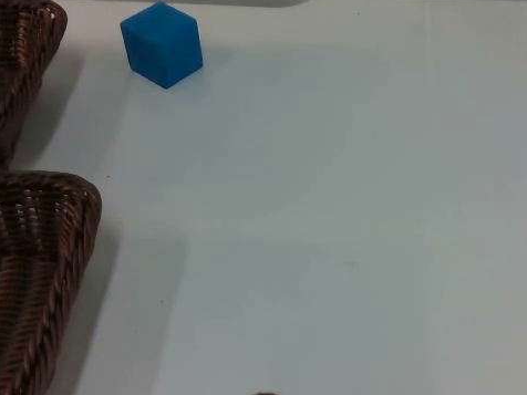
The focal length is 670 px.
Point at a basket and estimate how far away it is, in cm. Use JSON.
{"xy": [30, 222], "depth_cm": 47.1}
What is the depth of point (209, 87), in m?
0.629
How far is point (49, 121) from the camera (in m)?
0.597
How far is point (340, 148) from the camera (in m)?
0.576
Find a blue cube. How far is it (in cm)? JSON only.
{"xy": [163, 43], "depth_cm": 59.4}
